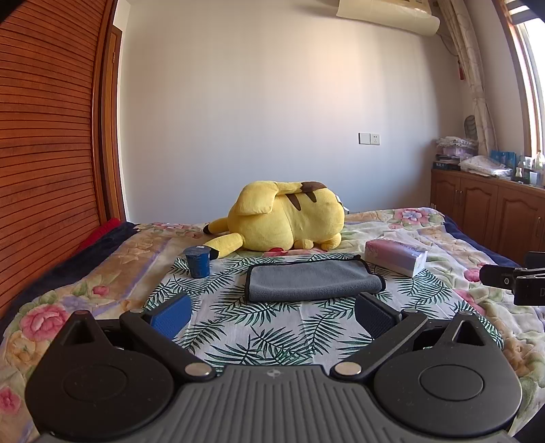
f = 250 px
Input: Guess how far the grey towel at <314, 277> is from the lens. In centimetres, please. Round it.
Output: The grey towel at <314, 277> sits about 57 centimetres away.
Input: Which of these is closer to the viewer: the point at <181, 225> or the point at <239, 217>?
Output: The point at <239, 217> is closest.
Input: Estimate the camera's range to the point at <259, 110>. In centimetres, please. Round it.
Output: I'd estimate 163 centimetres.
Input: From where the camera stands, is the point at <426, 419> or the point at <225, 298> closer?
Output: The closer one is the point at <426, 419>.
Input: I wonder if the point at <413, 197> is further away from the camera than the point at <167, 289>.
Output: yes
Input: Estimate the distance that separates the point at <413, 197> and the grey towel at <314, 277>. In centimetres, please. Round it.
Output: It comes to 168 centimetres.
